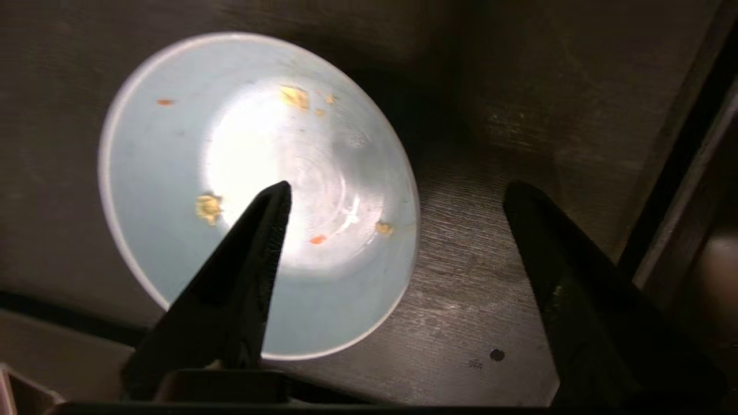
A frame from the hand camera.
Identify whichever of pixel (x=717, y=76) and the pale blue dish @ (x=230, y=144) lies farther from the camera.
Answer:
the pale blue dish @ (x=230, y=144)
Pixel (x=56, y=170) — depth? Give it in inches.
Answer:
roughly 8.0 inches
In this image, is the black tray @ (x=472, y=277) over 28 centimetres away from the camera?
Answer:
no
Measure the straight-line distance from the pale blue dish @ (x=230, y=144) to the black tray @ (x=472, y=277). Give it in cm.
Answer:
roughly 13.0 centimetres
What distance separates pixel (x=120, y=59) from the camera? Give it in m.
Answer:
roughly 0.174 metres
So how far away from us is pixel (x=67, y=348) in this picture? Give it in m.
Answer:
roughly 0.250 metres
